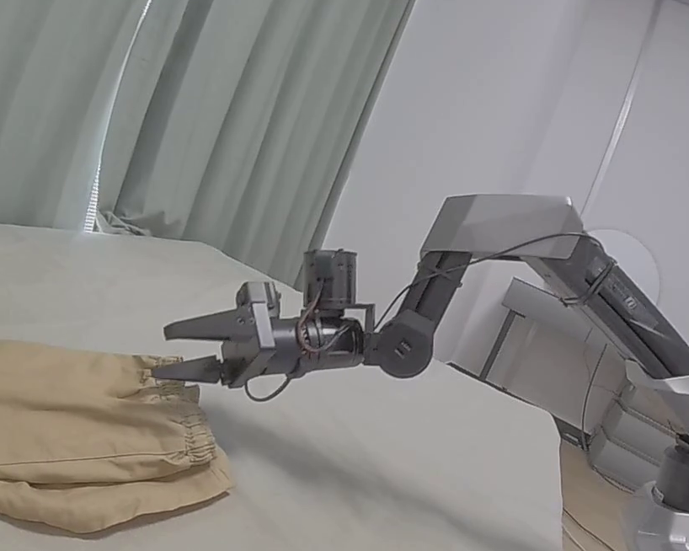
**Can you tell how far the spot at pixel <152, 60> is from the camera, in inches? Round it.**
About 50 in.

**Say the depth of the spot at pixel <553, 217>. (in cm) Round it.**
Approximately 37 cm.

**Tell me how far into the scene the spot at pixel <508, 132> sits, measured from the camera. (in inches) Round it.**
Its depth is about 84 in.

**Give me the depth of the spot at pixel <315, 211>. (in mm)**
2275 mm or so.

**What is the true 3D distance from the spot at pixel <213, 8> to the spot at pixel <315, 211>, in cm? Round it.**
roughly 113 cm

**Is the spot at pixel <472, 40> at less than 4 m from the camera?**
yes

